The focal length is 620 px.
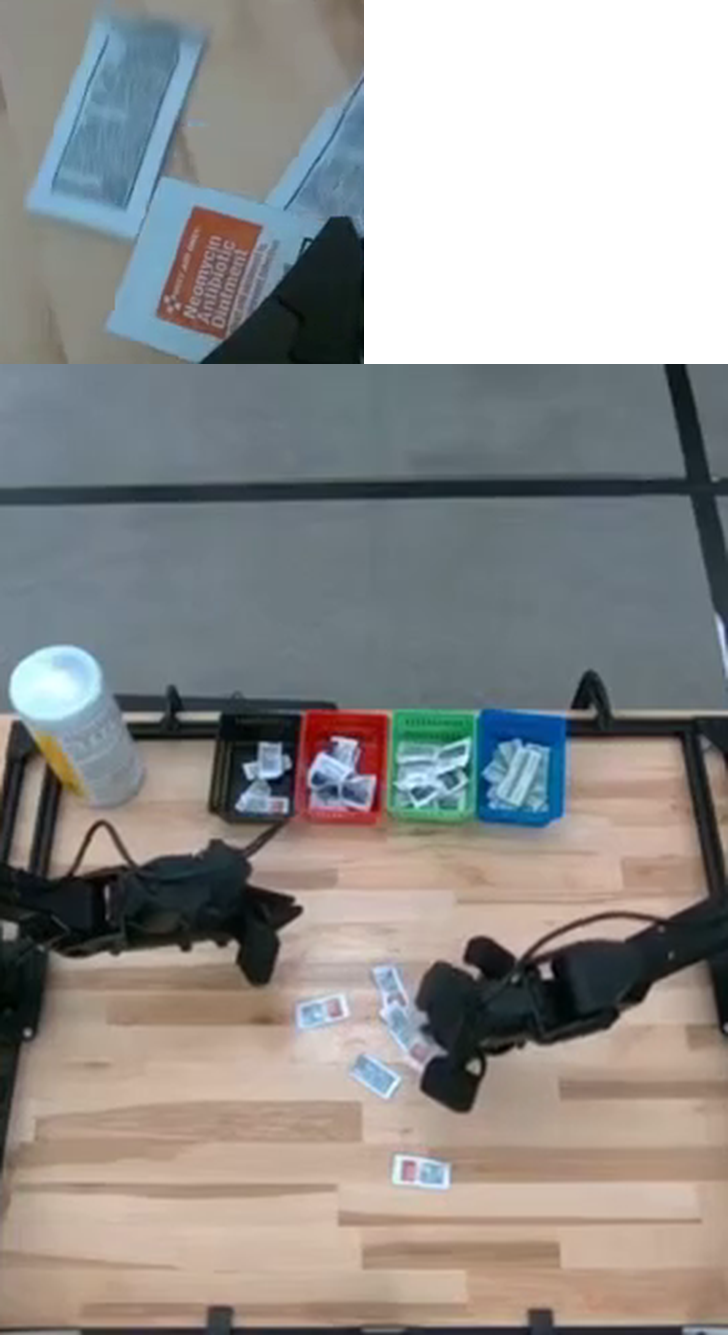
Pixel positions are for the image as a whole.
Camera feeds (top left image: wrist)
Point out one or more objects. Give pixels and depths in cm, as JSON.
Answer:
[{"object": "small packets", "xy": [207, 271], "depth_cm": 15.2}]

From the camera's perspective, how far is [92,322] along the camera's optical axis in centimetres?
15.8

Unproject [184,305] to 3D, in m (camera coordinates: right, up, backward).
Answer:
(0.001, -0.029, -0.152)

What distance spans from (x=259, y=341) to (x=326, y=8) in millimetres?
113

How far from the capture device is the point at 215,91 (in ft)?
0.53

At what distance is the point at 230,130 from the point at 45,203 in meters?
0.05

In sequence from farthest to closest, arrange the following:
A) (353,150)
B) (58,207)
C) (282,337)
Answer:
1. (58,207)
2. (353,150)
3. (282,337)

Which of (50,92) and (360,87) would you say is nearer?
(360,87)

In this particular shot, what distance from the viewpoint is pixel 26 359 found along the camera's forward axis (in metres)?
0.16

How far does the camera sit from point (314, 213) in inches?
5.73

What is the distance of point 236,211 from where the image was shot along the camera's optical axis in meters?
0.15

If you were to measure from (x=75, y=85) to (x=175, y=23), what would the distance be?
3.1 cm

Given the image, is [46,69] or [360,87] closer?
[360,87]

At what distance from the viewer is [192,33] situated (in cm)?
16.5

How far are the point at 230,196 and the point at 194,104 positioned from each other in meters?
0.03

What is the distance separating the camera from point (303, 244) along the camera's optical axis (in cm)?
14.5

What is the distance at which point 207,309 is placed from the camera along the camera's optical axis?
150 millimetres

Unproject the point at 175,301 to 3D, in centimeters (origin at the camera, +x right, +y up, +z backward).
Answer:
(-0.1, -2.8, -15.3)
